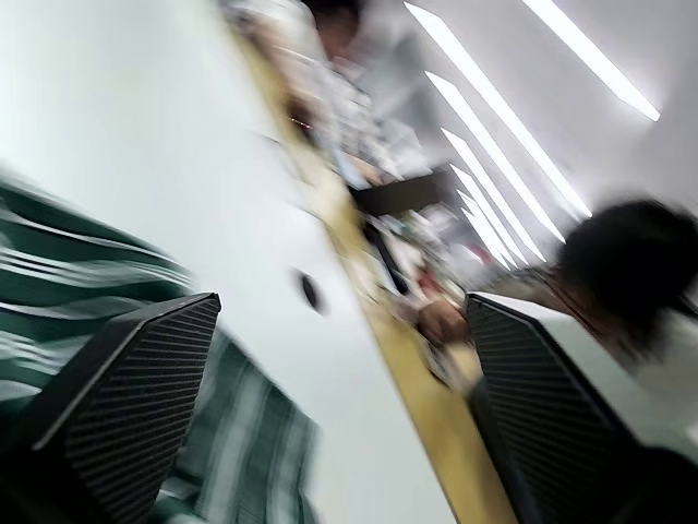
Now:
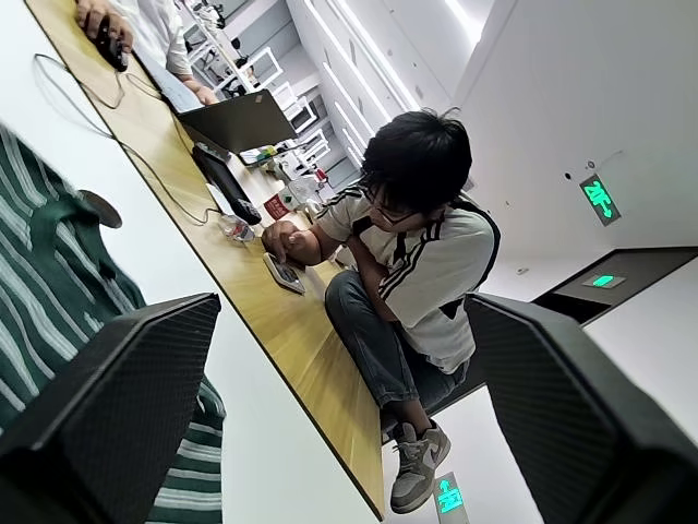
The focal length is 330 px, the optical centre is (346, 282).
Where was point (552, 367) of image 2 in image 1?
on the gripper
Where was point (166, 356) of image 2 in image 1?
on the gripper
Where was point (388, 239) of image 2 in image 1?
hidden
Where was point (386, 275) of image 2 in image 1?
hidden
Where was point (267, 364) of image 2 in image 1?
[441, 496]
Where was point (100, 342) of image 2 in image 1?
on the gripper
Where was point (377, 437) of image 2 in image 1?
out of view
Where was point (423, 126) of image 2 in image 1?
[646, 215]
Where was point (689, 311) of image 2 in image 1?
out of view
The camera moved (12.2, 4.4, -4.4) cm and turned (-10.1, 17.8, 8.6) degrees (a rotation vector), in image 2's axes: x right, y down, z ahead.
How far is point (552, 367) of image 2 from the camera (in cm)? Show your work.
Match in image 1: it moves with the camera, so can't triangulate
Depth by eye ≈ 6.3 cm
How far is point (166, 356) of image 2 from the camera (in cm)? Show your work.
Match in image 1: it moves with the camera, so can't triangulate
Depth by eye ≈ 7.6 cm
